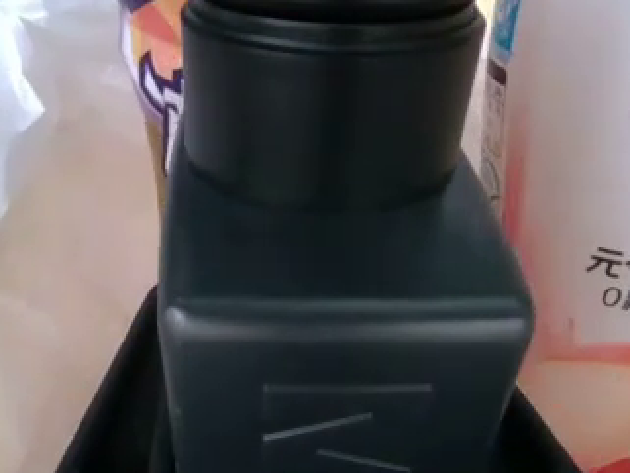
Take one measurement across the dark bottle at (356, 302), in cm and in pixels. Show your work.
True size ≈ 3.4 cm
Edges: (159, 302), (528, 302)
Size in pixels = 528 − 159 = 369 px
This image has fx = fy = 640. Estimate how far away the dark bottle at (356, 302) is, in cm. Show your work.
Depth = focal length × true size ÷ size in pixels = 640 × 3.4 ÷ 369 = 5.9 cm
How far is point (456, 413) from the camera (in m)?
0.063
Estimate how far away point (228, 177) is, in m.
0.065
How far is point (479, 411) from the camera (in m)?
0.063
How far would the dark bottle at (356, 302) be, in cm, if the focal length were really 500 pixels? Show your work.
Depth = focal length × true size ÷ size in pixels = 500 × 3.4 ÷ 369 = 4.6 cm
